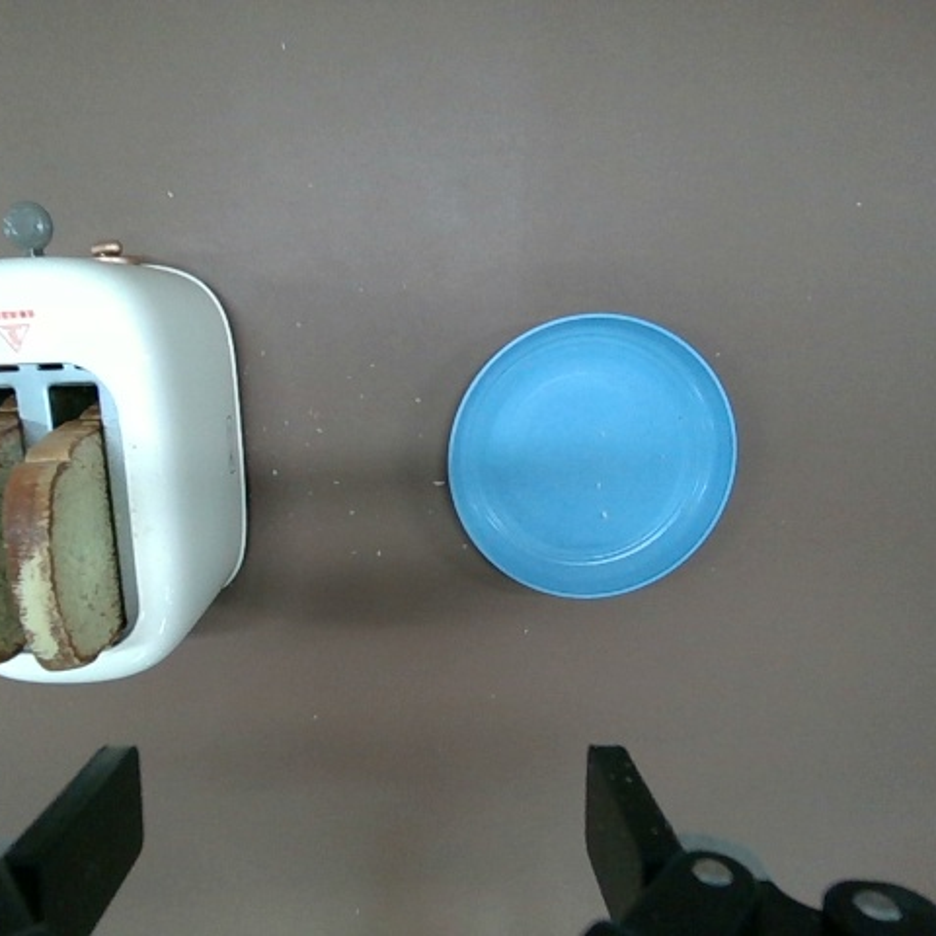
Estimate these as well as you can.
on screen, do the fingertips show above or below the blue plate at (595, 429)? In the photo, the fingertips are below the blue plate at (595, 429).
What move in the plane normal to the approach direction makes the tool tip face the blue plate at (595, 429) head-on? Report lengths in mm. The lateral and vertical move bringing the gripper in line with the blue plate at (595, 429) is 138mm right and 62mm up.
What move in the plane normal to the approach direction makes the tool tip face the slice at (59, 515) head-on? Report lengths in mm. The lateral and vertical move bringing the gripper in line with the slice at (59, 515) is 143mm left and 31mm up.
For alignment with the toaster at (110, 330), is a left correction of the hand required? Yes
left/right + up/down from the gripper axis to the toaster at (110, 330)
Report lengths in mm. To line the gripper up with the toaster at (110, 330) in its own frame, it should move 136mm left and 115mm up.
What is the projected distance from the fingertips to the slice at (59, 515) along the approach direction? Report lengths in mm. The fingertips would draw level with the slice at (59, 515) after a forward move of 165mm.
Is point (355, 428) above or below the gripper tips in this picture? Point (355, 428) appears above the gripper tips in the picture.
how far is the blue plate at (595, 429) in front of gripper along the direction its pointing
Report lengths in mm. In the gripper's forward direction, the gap from the tips to the blue plate at (595, 429) measures 375mm.
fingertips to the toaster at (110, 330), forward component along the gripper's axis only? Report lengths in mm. Along the gripper's pointing direction, the toaster at (110, 330) lies ahead of the fingertips by 209mm.
